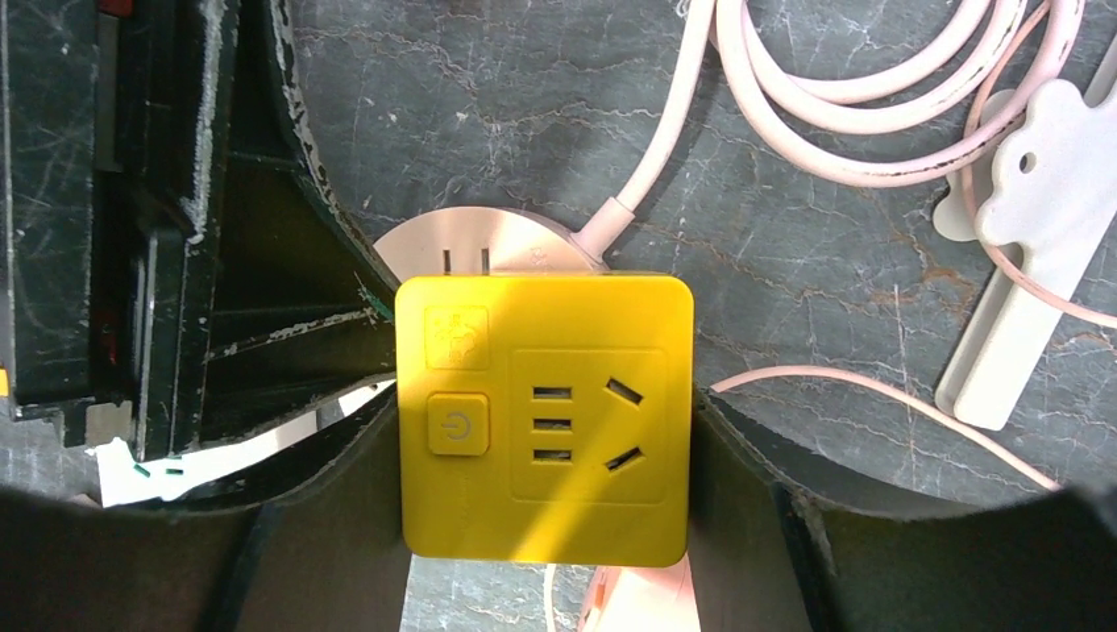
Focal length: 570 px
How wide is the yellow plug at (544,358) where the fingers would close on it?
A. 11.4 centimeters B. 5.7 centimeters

B

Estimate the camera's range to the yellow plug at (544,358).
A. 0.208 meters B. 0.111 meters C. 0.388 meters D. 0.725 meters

B

